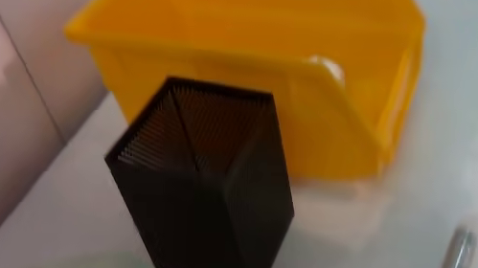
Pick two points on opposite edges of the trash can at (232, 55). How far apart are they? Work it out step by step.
Physical size ≈ 24.3 cm
Opposite edges: (88, 47), (420, 67)
Size in the image = √((420 - 88)² + (67 - 47)²) = 333 px
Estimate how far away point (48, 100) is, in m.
0.488
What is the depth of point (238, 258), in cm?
33.1
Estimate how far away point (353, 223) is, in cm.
39.5
